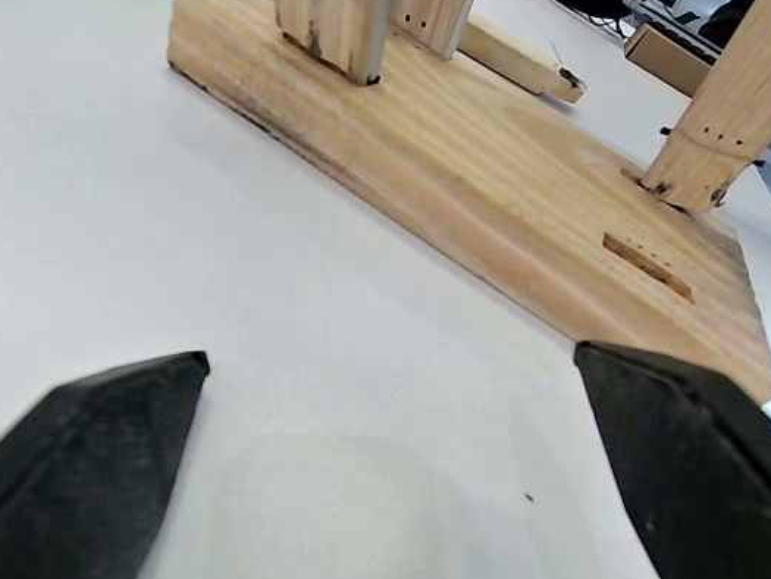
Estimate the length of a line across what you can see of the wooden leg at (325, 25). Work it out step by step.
Physical size: about 4.5 cm
Edges: (279, 25), (386, 25)
Size in pixels = 386 - 279 = 107 px
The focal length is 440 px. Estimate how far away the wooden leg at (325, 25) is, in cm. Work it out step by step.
Depth = focal length * physical size / size in pixels = 440 * 4.5 / 107 = 18.5 cm
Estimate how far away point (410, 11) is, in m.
0.250
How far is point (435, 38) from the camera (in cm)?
25.3
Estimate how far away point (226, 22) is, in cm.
17.7
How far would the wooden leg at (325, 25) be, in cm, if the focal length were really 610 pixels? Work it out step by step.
Depth = focal length * physical size / size in pixels = 610 * 4.5 / 107 = 25.7 cm
